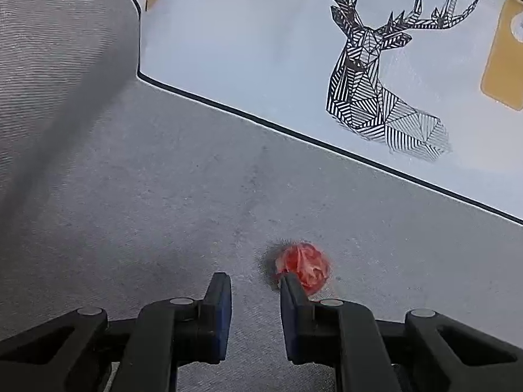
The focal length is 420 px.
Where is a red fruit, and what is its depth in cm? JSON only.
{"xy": [300, 258], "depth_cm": 23.6}
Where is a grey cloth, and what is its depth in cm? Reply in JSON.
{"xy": [4, 179], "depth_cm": 16.1}
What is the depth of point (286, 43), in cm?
36.2
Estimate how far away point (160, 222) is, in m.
0.248
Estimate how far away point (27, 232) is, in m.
0.211
